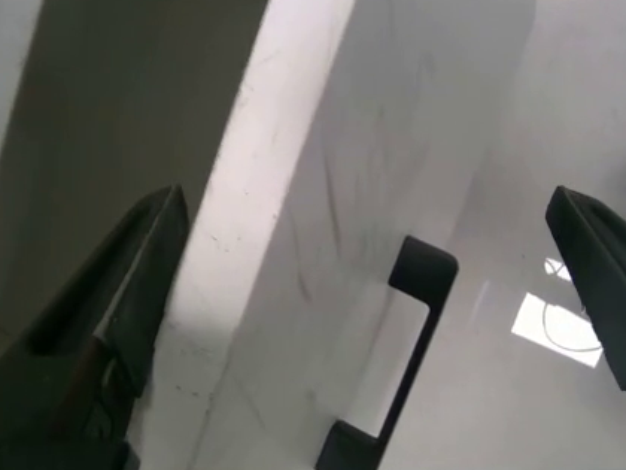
Estimate the distance that separates the point at (486,317) and the point at (292,85). Measure in centimeters. Digits only.
54
What's the camera's distance to the drawer handle located at (425,272) in centimeters? Digits only.
20
How far away from the viewer does the point at (292,85) sit in centimeters? Digits only.
10
For this image, is the camera closer to the point at (221,331) or not, when compared with the point at (495,466)? True or false?
True.
Work out how far the point at (231,309) is from the camera's viewpoint. Measure in centimeters. Digits only.
10
What's the 3D distance the drawer handle located at (425,272) to the point at (590,185) in centimeters? Digits only.
44
